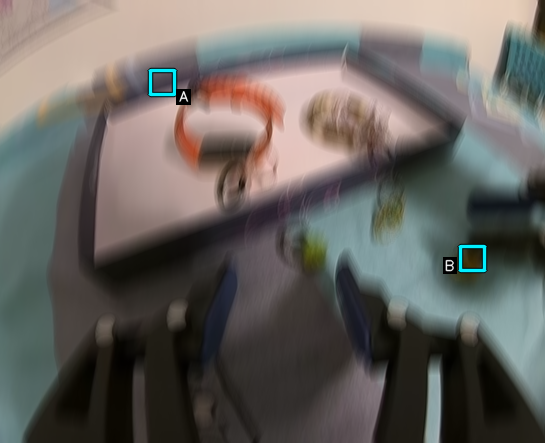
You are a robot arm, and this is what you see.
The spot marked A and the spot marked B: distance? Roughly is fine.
My estimate is 36 cm.
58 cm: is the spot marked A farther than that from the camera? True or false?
False
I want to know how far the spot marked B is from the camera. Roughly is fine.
Roughly 12 cm from the viewpoint.
